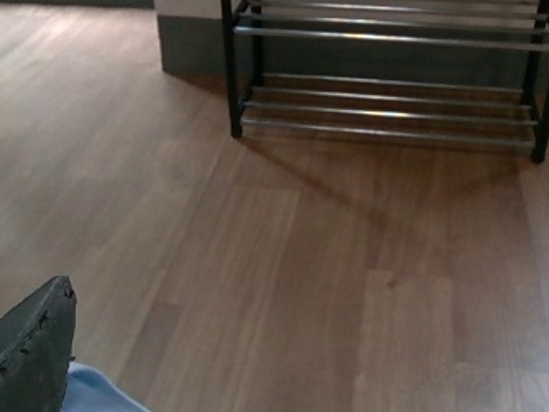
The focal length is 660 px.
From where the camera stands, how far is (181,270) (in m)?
0.842

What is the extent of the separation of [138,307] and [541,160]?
0.652 metres

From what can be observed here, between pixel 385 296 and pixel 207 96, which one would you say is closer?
pixel 385 296

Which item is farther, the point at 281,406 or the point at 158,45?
the point at 158,45

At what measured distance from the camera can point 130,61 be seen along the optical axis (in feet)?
4.371

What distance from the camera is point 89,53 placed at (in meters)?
1.371

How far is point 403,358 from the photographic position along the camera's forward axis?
0.724 meters

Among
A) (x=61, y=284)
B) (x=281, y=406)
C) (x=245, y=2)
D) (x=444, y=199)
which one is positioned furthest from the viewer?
(x=245, y=2)

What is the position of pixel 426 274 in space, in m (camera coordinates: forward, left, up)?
(0.822, -0.190, -0.085)

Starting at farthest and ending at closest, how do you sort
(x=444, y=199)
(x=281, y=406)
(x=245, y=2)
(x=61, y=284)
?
(x=245, y=2) > (x=444, y=199) > (x=281, y=406) > (x=61, y=284)

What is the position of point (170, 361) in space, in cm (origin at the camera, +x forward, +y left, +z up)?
(73.4, 11.3, -16.9)

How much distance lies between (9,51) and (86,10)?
0.258m

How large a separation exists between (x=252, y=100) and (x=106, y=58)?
1.197 feet

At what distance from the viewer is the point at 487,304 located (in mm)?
779

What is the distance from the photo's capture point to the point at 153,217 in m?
0.926

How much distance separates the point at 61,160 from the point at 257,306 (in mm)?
448

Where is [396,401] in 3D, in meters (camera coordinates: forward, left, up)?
(0.683, -0.126, -0.199)

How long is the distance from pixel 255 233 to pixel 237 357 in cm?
20.2

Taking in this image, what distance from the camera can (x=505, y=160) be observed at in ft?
3.352

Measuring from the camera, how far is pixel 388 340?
2.441 feet

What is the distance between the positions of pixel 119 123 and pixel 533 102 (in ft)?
2.403

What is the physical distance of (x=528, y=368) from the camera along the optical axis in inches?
27.83

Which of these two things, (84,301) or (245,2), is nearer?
(84,301)
